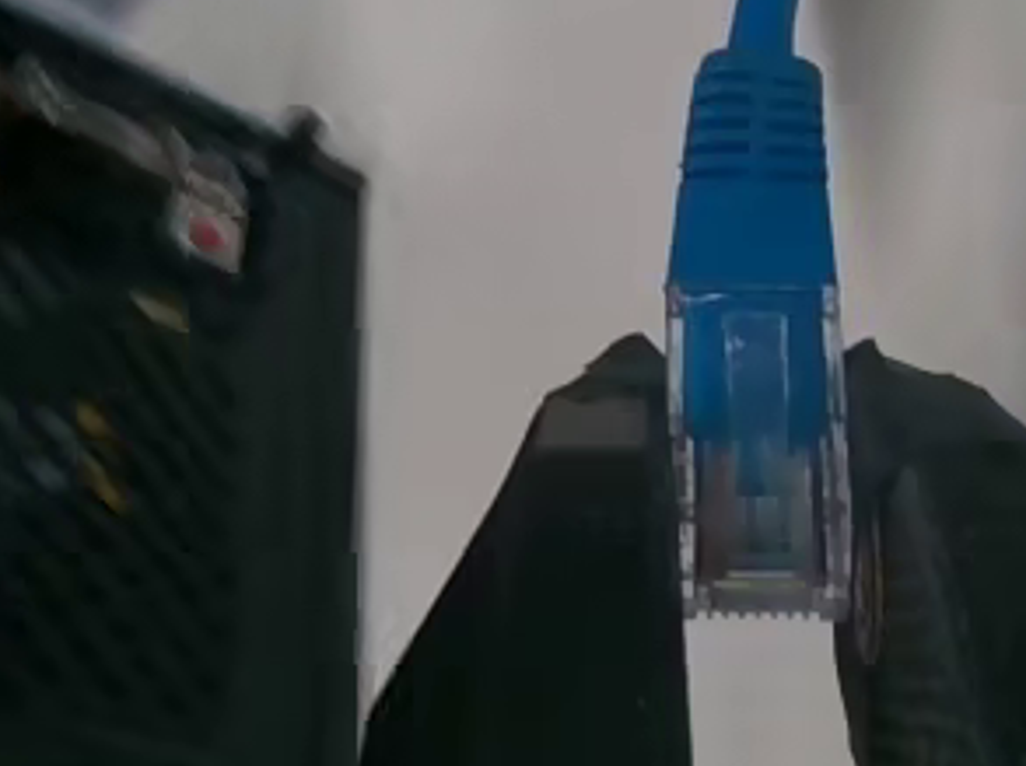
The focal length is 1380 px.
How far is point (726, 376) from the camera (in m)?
0.09
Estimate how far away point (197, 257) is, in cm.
29.7
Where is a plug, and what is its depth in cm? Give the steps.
Location: (758, 386)
Edges: (670, 338), (838, 331)
Apparent size = sqrt((838 - 670)^2 + (338 - 331)^2) = 168 px
Actual size: about 1.1 cm
Depth = focal length * actual size / apparent size = 1380 * 1.1 / 168 = 9.0 cm
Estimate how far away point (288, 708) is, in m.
0.24
